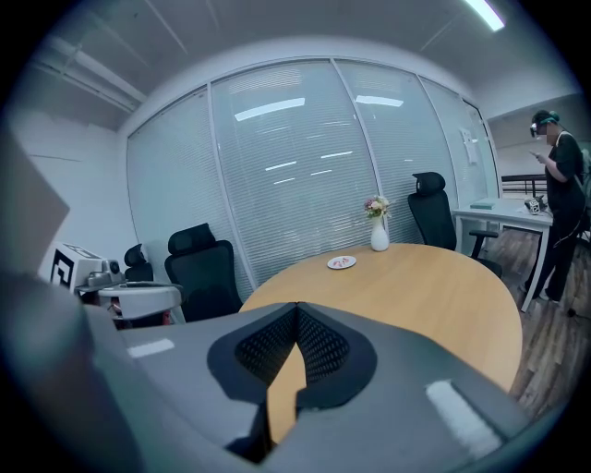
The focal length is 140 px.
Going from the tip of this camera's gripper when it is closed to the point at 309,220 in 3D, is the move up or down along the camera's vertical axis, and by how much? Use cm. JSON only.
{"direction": "up", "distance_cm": 15.3}

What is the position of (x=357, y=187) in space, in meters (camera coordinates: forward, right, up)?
(0.928, 0.439, 0.336)

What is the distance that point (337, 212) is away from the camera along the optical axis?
95.4cm

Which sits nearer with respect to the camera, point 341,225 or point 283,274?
point 283,274

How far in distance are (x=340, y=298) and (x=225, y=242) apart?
78.6cm

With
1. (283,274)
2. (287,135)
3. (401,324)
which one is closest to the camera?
(401,324)

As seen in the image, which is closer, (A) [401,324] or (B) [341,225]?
(A) [401,324]

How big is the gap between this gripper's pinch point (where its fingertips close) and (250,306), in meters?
0.521

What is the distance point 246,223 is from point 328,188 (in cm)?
62.2

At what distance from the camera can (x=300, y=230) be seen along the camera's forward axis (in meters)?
0.969

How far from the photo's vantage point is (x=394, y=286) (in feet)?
1.378

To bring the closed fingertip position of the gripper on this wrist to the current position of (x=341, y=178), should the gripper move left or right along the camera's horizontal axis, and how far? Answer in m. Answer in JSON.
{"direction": "right", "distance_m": 0.319}

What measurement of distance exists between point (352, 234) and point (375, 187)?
0.397 meters

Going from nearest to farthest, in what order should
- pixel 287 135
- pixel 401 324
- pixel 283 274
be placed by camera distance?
pixel 401 324 < pixel 283 274 < pixel 287 135

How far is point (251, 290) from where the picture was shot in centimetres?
100.1

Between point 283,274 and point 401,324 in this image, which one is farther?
point 283,274

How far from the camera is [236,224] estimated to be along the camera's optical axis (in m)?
0.947

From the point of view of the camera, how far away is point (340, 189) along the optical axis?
3.048 ft

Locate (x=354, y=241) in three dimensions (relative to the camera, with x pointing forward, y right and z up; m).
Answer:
(0.994, 0.427, -0.051)

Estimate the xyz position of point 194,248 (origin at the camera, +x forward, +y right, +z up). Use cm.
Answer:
(82.4, -69.7, -9.7)

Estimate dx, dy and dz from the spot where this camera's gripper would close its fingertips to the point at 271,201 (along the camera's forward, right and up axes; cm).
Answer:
(82.5, -16.3, 27.8)

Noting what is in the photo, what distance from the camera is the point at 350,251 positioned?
86.4 cm

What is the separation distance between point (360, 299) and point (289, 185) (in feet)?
2.590

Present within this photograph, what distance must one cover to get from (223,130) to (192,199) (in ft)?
1.851

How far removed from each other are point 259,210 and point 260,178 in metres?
0.217

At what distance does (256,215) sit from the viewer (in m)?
0.943

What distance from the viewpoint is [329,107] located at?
819 millimetres
